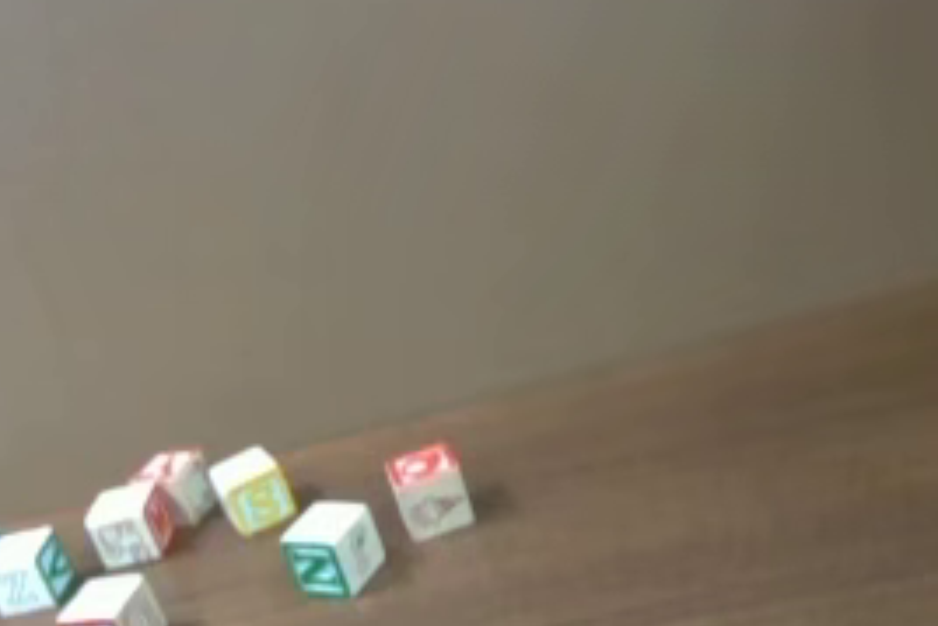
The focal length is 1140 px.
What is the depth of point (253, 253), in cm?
60.0
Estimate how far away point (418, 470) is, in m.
0.50
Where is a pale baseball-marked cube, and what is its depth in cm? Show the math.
Pixel: (330, 547)
Edge pixels: (285, 549), (383, 549)
Apparent size = 383 - 285 = 98 px
Physical size ≈ 4.2 cm
Depth = focal length × physical size / apparent size = 1140 × 4.2 / 98 = 48.9 cm
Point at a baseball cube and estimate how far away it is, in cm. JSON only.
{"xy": [113, 617], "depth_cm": 46.8}
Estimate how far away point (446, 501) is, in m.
0.51
